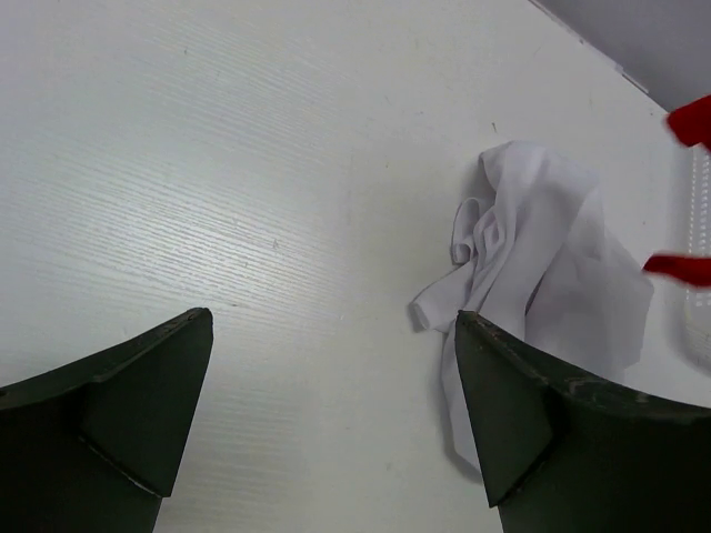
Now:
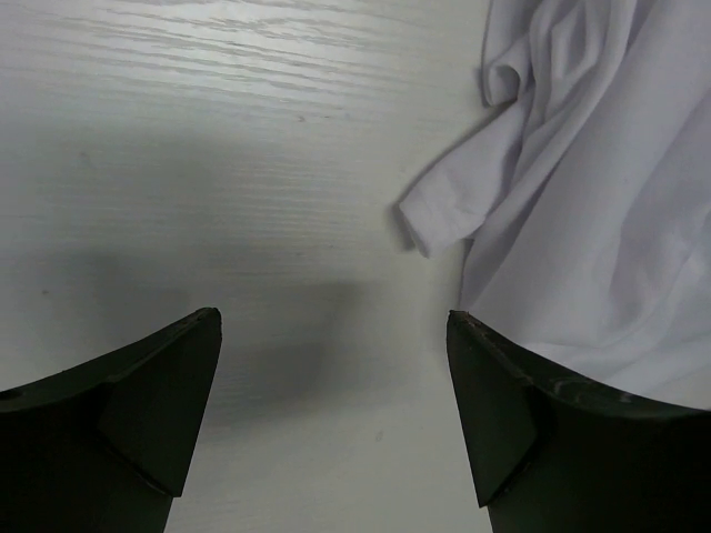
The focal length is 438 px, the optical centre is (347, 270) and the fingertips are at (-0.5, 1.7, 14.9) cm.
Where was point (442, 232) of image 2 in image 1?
[437, 316]
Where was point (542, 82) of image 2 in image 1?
[481, 252]
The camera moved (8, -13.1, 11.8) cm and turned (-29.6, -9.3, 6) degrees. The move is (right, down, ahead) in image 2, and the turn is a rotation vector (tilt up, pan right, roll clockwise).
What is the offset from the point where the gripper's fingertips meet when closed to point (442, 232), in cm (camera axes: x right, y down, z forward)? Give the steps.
In image 1: (437, 316)
Lens distortion: small
Corrected for the turn = (437, 316) rotated by (29.6, 9.3, -6) degrees = (520, 59)
Parallax in y = 59 - 232 = -173 px
Pixels from centre = 59 - 270 = -211 px
Depth = (focal length · move down - pixels from centre · move ahead) / parallax = (438 · (-13.1) - (-211) · 11.8) / (-173) = (-5737.8 - (-2489.8)) / (-173) = -3248 / (-173) = 18.8 cm
Right of the camera = (x - centre x) · depth / focal length = (442 - 347) · 18.8 / 438 = 4.1 cm
Down from the camera = (y - centre y) · depth / focal length = (232 - 270) · 18.8 / 438 = -1.6 cm
From the fingertips = (right, down, depth) - fingertips = (4.1, -1.6, 18.8) - (-0.5, 1.7, 14.9) = (4.6, -3.3, 3.9) cm
Between the fingers? no
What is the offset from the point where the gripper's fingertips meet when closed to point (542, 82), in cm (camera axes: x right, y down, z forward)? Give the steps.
In image 1: (481, 252)
Lens distortion: small
Corrected for the turn = (481, 252) rotated by (29.6, 9.3, -6) degrees = (584, -40)
Parallax in y = -40 - 82 = -122 px
Pixels from centre = -40 - 270 = -310 px
Depth = (focal length · move down - pixels from centre · move ahead) / parallax = (438 · (-13.1) - (-310) · 11.8) / (-122) = (-5737.8 - (-3658)) / (-122) = -2079.8 / (-122) = 17.0 cm
Right of the camera ≈ 7.7 cm
Down from the camera ≈ -7.4 cm
From the fingertips = (right, down, depth) - fingertips = (7.7, -7.4, 17.0) - (-0.5, 1.7, 14.9) = (8.2, -9.1, 2.1) cm
Between the fingers? no
